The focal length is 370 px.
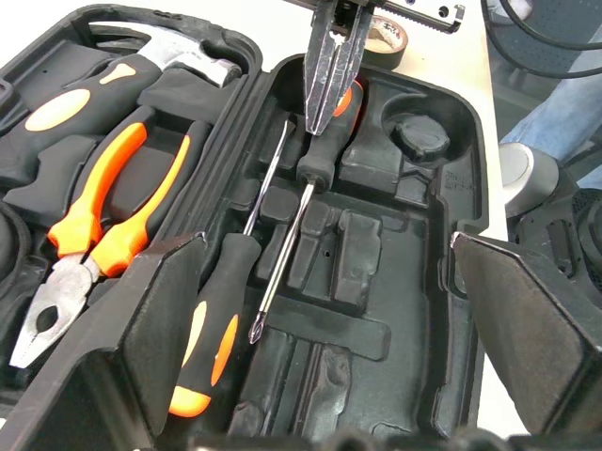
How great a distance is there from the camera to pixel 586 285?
283 millimetres

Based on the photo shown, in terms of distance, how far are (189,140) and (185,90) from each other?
1.66 inches

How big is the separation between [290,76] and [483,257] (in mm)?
201

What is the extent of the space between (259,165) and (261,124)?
0.027 meters

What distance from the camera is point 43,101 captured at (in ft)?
0.700

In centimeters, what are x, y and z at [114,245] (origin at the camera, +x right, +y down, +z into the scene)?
(-8.6, 0.9, 17.2)

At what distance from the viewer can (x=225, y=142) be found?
0.683 feet

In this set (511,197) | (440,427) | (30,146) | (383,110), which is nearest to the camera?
(440,427)

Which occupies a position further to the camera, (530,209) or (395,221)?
(530,209)

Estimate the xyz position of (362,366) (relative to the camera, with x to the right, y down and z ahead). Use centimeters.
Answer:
(3.0, 6.8, 17.7)

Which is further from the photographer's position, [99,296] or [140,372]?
[99,296]

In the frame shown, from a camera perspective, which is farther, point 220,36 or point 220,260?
point 220,36

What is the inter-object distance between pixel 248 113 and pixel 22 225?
13.2 cm

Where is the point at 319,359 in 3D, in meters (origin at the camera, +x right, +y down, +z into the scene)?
(0.009, 0.060, 0.165)

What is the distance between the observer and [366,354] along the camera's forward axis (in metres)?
0.179

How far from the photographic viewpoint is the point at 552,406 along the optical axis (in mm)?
64

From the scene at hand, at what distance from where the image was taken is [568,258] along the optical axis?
0.985 ft

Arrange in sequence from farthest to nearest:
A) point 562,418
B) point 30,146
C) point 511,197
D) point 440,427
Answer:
1. point 511,197
2. point 30,146
3. point 440,427
4. point 562,418

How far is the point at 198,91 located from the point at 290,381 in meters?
0.176

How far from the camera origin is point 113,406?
0.198 ft

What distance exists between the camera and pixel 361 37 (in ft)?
0.644

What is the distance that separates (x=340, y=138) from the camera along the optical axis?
0.221 meters
